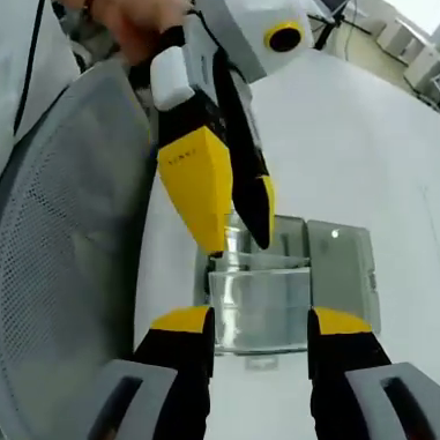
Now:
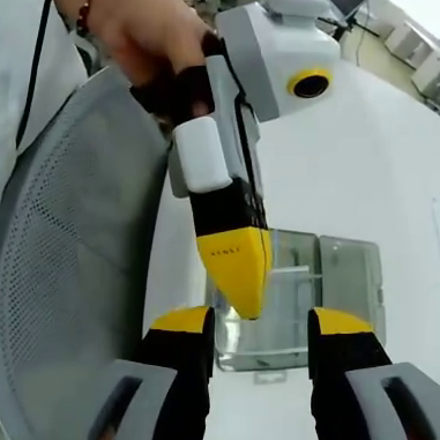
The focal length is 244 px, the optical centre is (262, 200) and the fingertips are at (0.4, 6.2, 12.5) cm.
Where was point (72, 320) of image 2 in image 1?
[65, 309]
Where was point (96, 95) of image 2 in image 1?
[89, 89]
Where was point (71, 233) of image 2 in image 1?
[66, 222]
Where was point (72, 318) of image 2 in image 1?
[65, 307]
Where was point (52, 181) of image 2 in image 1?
[48, 171]
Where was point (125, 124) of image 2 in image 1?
[117, 120]
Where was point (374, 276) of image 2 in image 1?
[366, 262]
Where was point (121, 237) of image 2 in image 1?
[114, 231]
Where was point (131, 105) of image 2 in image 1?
[123, 99]
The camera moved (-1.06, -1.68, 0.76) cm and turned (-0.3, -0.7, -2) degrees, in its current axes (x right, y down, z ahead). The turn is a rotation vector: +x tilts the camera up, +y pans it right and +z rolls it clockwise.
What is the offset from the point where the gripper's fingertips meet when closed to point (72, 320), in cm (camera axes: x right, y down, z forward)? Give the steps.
Same point in image 1: (65, 309)
Lens distortion: too large to triangulate
Estimated depth ≈ 15.1 cm
Right of the camera ≈ -17.2 cm
Down from the camera ≈ 10.9 cm
Offset = (right, down, depth) − fingertips = (-17.2, 10.9, 15.1) − (0.4, 6.2, 12.5) = (-17.6, 4.7, 2.6) cm
Would the fingertips close on that exact spot? no
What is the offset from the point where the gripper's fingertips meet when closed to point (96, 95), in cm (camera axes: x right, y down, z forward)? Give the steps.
Same point in image 1: (89, 89)
Lens distortion: too large to triangulate
Estimated depth ≈ 18.3 cm
Right of the camera ≈ -16.2 cm
Down from the camera ≈ -10.3 cm
Offset = (right, down, depth) − fingertips = (-16.2, -10.3, 18.3) − (0.4, 6.2, 12.5) = (-16.6, -16.5, 5.8) cm
Would the fingertips close on that exact spot? no
